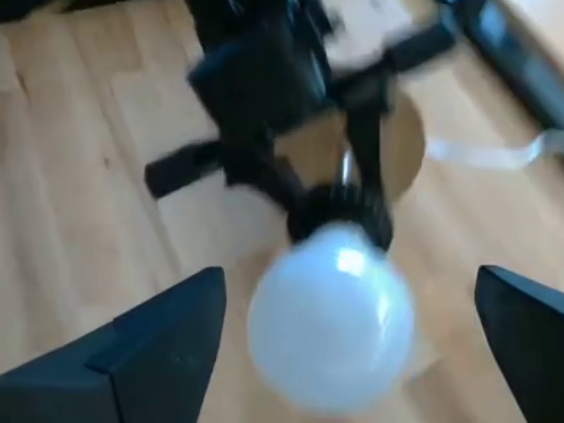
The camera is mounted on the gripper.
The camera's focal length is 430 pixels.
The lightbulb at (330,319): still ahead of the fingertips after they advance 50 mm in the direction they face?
Nope

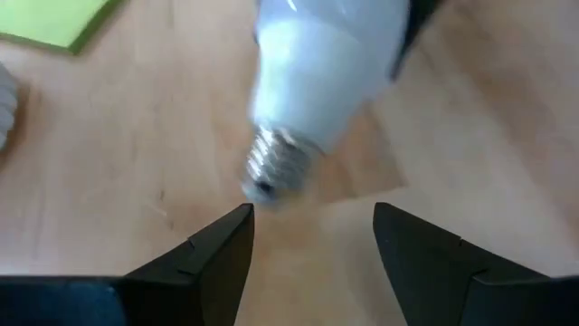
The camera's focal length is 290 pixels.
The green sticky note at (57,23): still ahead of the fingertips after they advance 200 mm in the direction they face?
Nope

